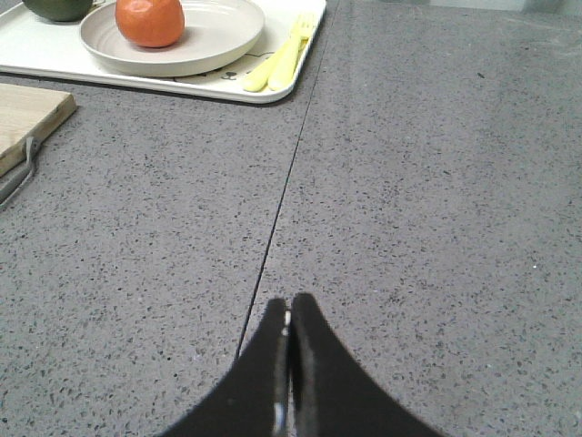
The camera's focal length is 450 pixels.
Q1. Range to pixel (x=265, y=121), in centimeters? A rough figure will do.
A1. 41cm

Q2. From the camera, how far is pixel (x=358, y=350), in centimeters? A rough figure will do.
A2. 25cm

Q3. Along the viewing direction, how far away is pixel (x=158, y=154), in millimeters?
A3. 376mm

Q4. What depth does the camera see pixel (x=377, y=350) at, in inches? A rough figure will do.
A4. 10in

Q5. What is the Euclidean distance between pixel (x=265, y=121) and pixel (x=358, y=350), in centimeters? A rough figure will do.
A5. 23cm

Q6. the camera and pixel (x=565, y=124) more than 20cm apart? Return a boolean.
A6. true

